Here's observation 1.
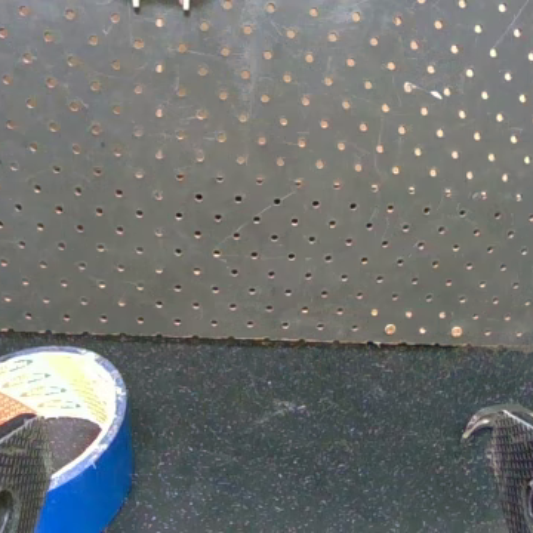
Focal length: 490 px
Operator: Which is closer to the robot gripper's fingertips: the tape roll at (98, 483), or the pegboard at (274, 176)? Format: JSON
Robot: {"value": "tape roll"}
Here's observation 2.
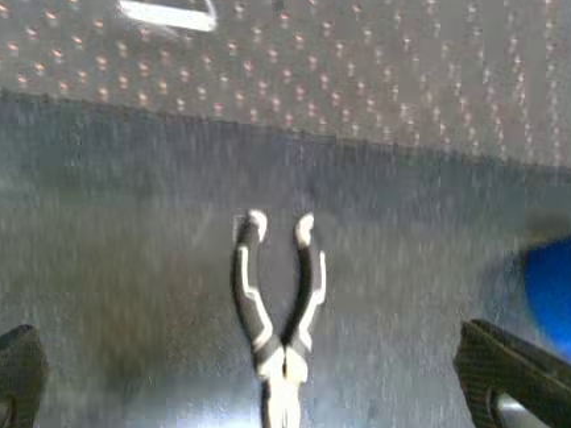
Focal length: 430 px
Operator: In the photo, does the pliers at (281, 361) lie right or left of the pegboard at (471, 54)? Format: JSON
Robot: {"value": "left"}
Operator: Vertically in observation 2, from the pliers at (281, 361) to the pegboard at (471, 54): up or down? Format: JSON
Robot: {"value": "up"}
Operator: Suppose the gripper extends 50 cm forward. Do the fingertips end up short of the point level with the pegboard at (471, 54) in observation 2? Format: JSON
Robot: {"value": false}
